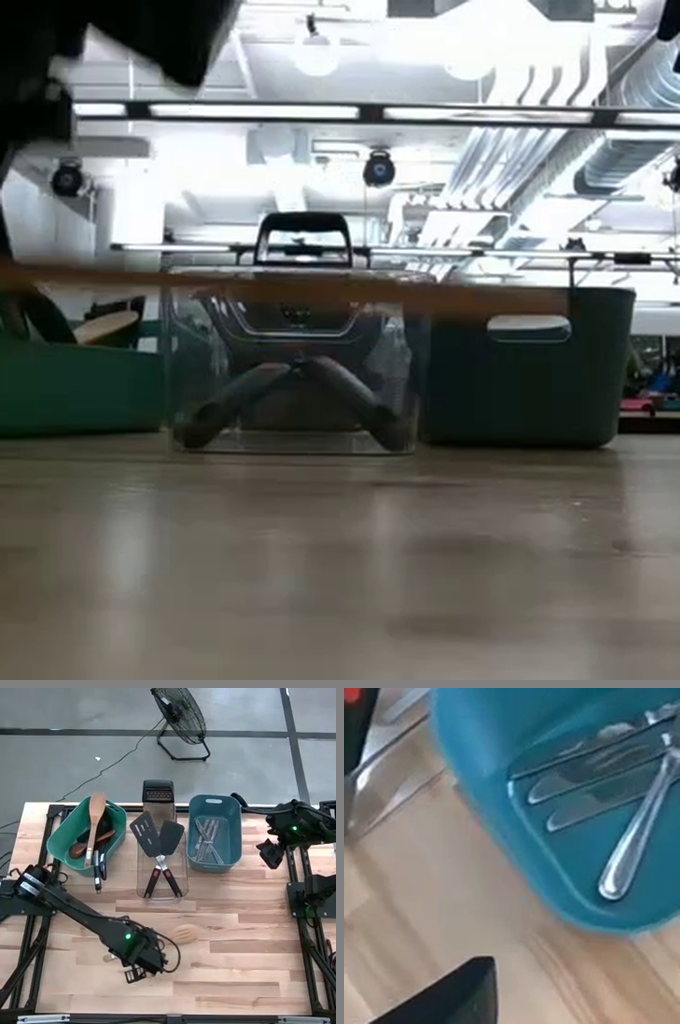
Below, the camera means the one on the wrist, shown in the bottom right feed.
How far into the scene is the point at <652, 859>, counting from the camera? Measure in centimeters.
Maybe 41.1 cm.
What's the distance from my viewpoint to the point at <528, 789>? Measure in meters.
Its depth is about 0.439 m.
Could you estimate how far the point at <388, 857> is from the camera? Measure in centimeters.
Roughly 44.4 cm from the viewpoint.
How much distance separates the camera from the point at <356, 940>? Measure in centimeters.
It's roughly 43.2 cm from the lens.
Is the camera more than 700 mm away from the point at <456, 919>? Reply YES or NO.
NO
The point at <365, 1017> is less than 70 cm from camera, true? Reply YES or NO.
YES
